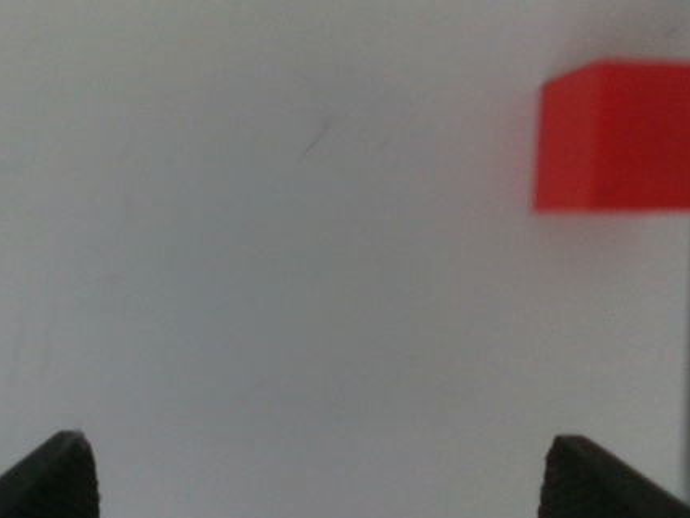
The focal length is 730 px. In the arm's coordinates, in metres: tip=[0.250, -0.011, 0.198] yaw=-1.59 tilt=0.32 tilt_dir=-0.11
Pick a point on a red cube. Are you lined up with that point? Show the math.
Red cube: pixel (635, 136)
Where the gripper would land: (284, 346)
Offset right in the picture ~ 0.118 m
Offset up in the picture ~ 0.080 m
Picture right, in the arm's axes = (cos(yaw), sin(yaw)) = (cos(-1.59), sin(-1.59)) = (-0.019, -1.000)
Picture up, in the arm's axes = (-sin(yaw), cos(yaw)) = (1.000, -0.019)
Move = offset right * picture right + offset up * picture up = 0.118 * (-0.019, -1.000) + 0.080 * (1.000, -0.019) = (0.078, -0.120) m
New position = tip + move = (0.250, -0.011) + (0.078, -0.120) = (0.328, -0.131) m
Distance to move = sqrt(0.078**2 + (-0.120)**2) = 0.143 m
Lined up (within 0.02 m)? 0.143 >= 0.02, so no
